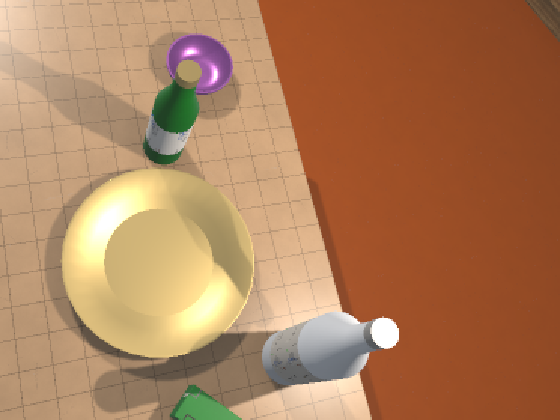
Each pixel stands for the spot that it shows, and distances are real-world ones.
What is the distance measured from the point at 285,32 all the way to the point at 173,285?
4.726ft

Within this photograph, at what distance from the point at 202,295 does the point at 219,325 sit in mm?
51

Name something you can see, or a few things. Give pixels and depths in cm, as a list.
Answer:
- bottle [173, 115]: 78.4 cm
- plate [157, 262]: 87.4 cm
- bowl [208, 59]: 99.7 cm

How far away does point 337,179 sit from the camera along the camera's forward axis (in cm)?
199.8

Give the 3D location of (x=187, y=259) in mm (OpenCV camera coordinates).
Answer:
(-134, 71, 889)

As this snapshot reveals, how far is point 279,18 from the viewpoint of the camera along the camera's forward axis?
2120 mm

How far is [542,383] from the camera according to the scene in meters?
2.005

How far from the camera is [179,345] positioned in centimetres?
83.5

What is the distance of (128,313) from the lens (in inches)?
33.03

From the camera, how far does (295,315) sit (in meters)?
0.920

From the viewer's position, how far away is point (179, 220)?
2.962 feet

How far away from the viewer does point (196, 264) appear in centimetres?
89.1

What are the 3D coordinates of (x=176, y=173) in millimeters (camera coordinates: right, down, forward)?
(-152, -53, 903)
